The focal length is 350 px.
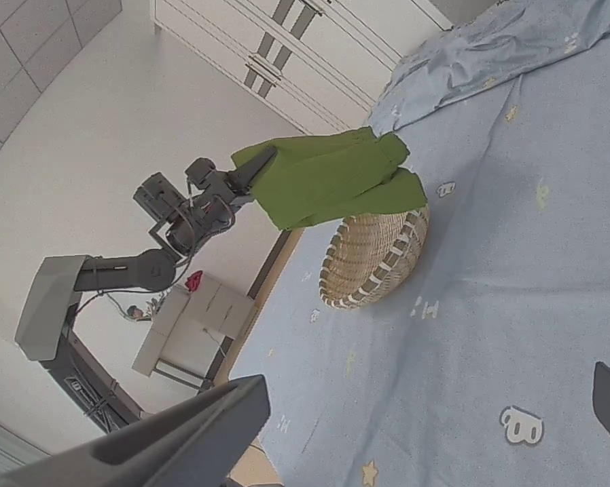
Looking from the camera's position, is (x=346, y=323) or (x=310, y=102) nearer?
(x=346, y=323)

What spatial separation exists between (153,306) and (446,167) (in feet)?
10.96

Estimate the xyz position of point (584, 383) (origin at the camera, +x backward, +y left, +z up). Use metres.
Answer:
(-0.232, -0.231, -0.132)

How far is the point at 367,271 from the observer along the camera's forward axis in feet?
2.34

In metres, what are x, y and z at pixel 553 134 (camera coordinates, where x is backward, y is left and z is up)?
(-0.409, -0.355, 0.159)

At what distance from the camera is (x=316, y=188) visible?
48.6cm

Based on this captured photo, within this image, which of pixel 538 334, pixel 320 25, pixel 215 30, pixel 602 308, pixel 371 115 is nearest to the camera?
pixel 602 308

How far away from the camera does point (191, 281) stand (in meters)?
3.44

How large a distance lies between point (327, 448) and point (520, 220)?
46.2cm

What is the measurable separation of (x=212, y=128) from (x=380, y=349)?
3489mm

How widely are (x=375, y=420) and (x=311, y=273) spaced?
0.59m

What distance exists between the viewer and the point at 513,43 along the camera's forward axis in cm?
57.1

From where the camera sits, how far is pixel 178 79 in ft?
11.57

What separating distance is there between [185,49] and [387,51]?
2911mm

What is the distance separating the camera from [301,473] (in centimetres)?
56.5

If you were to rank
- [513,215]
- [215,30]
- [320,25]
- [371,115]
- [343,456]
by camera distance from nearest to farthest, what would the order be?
[513,215] → [343,456] → [371,115] → [320,25] → [215,30]

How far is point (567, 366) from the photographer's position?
256mm

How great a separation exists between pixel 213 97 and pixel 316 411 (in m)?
3.62

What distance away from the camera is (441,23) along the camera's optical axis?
1146 millimetres

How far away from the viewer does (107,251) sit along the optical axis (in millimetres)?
3343

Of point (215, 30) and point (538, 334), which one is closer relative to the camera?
point (538, 334)

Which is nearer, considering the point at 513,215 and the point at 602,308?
the point at 602,308

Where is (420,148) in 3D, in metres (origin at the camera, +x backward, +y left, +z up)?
(-0.829, -0.281, 0.240)
